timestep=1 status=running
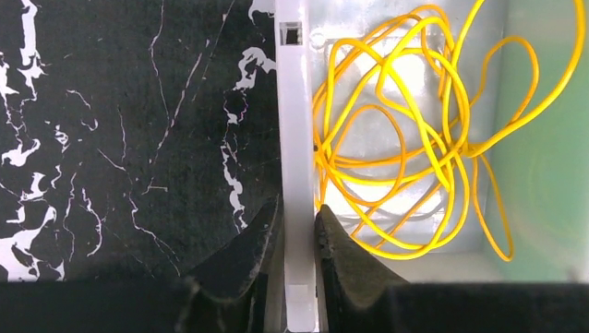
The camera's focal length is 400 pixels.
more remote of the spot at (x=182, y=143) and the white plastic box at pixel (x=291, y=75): The spot at (x=182, y=143)
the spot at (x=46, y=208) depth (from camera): 21.8 centimeters
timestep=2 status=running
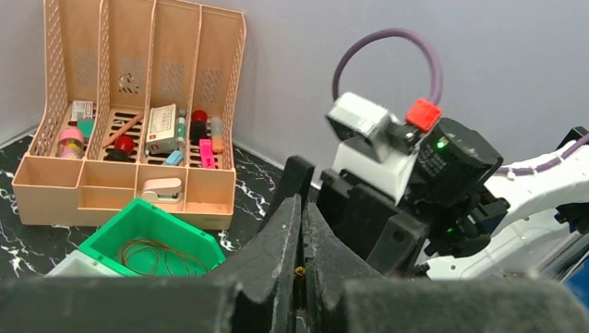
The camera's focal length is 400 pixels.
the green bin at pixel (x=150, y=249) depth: 65.2 centimeters
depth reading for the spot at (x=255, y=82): 85.6 centimeters
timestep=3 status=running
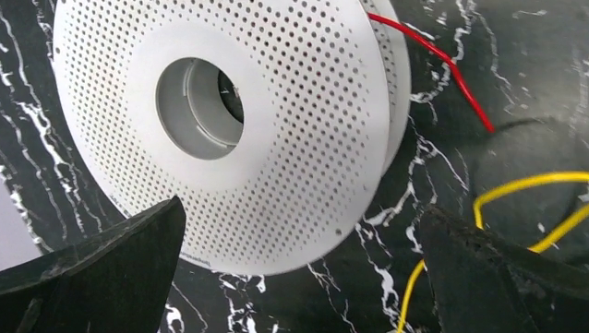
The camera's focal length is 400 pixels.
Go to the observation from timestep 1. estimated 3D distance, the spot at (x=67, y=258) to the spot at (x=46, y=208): 3.1 centimeters
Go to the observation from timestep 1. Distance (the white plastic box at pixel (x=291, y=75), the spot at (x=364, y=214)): 10.9 centimeters
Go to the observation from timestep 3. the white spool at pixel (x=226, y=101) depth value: 27.9 centimeters
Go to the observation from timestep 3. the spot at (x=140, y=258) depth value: 11.2 centimeters
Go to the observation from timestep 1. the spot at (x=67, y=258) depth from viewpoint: 22.6 centimeters
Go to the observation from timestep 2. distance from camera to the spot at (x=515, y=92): 65.9 centimeters
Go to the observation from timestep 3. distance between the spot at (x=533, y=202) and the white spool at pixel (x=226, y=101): 20.2 centimeters
